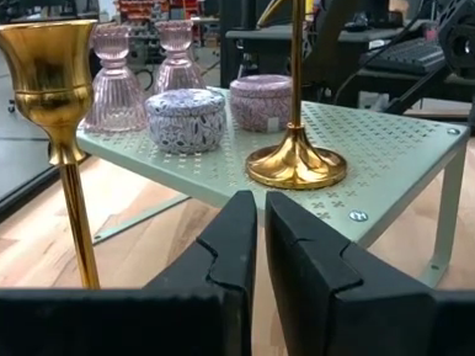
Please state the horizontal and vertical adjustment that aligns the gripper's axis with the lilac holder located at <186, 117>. left 3.9 centimeters; down 3.3 centimeters
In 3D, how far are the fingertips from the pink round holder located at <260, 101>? 23.7 centimeters
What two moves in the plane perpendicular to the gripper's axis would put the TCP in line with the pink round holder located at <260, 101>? right 2.0 centimeters; down 3.2 centimeters
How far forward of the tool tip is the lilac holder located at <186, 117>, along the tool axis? 19.2 centimeters
